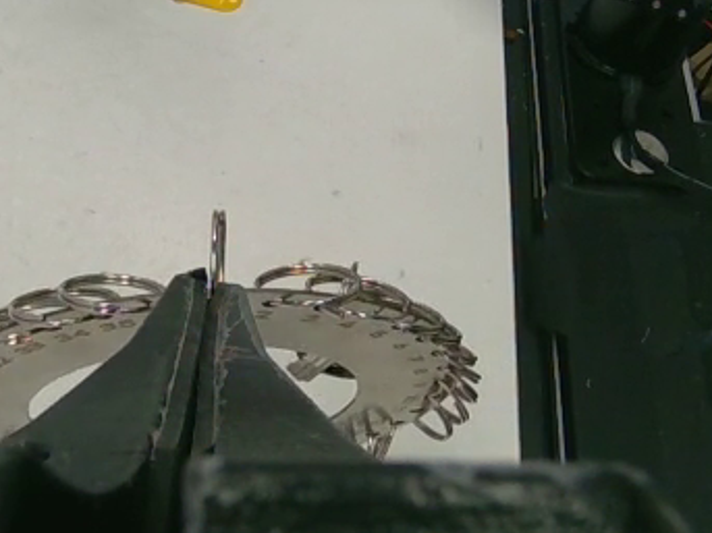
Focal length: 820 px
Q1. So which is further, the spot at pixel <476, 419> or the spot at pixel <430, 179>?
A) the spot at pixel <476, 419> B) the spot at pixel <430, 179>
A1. B) the spot at pixel <430, 179>

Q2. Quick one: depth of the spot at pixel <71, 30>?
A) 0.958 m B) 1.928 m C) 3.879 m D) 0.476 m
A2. D) 0.476 m

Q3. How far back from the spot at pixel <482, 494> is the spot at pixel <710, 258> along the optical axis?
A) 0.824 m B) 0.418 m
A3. B) 0.418 m

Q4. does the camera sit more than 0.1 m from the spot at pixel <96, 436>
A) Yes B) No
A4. B) No

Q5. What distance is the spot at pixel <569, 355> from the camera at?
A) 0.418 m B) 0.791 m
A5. A) 0.418 m

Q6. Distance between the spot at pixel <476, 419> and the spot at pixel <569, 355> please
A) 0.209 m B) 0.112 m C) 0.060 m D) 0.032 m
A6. C) 0.060 m

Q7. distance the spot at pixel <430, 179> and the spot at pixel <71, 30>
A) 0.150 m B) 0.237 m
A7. B) 0.237 m

